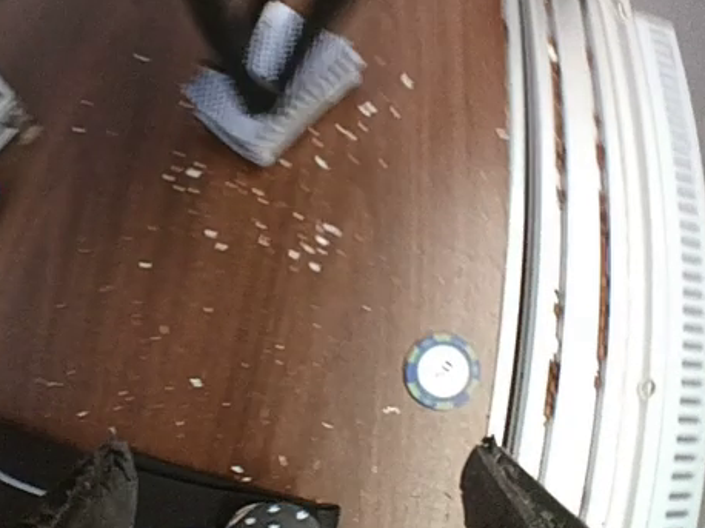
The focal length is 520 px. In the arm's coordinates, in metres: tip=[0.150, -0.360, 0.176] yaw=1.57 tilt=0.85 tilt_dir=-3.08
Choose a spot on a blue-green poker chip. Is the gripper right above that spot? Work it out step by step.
Blue-green poker chip: at (441, 362)
Going straight down, the gripper lands at: (324, 443)
Offset right in the image ≈ 0.061 m
Offset up in the image ≈ 0.040 m
Image right, in the arm's axes = (cos(yaw), sin(yaw)) = (cos(1.57), sin(1.57)) = (0.001, 1.000)
Image up, in the arm's axes = (-sin(yaw), cos(yaw)) = (-1.000, 0.001)
Move = offset right × image right + offset up × image up = 0.061 × (0.001, 1.000) + 0.040 × (-1.000, 0.001) = (-0.040, 0.061) m
Target = tip + move = (0.150, -0.360) + (-0.040, 0.061) = (0.110, -0.299) m
Length of the move = √((-0.040)² + 0.061²) = 0.073 m
Lined up (within 0.02 m)? 0.073 ≥ 0.02, so no
